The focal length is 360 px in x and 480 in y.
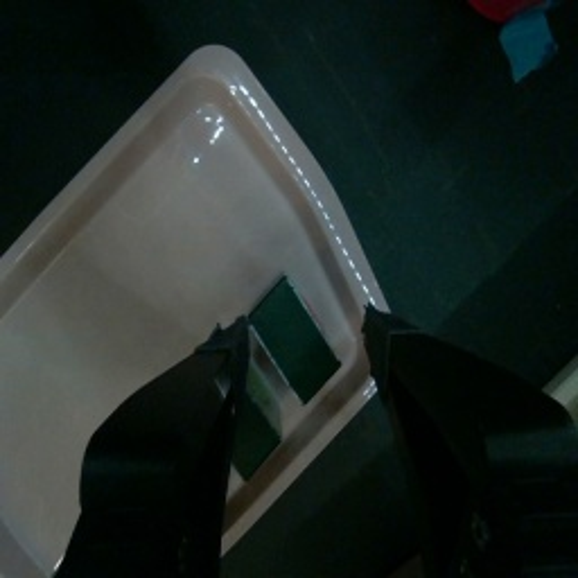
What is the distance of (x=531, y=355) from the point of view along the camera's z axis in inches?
7.15

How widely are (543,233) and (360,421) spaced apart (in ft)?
0.39

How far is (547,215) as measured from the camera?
0.593 feet

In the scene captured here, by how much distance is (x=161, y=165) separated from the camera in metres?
0.17

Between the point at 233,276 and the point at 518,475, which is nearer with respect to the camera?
the point at 518,475

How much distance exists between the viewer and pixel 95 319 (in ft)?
0.57

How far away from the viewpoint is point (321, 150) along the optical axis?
17.8cm

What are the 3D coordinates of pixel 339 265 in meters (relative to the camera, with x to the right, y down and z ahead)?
(0.024, -0.008, 0.177)

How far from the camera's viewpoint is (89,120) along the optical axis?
0.17 metres

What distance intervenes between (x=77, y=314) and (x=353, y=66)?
6.53 inches

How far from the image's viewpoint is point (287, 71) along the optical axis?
17.7 cm

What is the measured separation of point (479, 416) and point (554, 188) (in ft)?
0.51

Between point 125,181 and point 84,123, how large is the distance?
31 mm

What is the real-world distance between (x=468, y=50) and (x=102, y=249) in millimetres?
199

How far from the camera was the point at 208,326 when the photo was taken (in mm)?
176

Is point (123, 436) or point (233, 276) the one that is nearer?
point (123, 436)

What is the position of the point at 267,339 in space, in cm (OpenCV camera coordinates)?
(-1.0, 1.6, 14.5)

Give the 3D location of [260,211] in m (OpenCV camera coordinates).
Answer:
(-0.015, -0.028, 0.176)

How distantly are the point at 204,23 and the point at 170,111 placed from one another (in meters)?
0.04

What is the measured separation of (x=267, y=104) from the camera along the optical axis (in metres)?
0.17

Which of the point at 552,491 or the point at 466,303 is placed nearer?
the point at 552,491
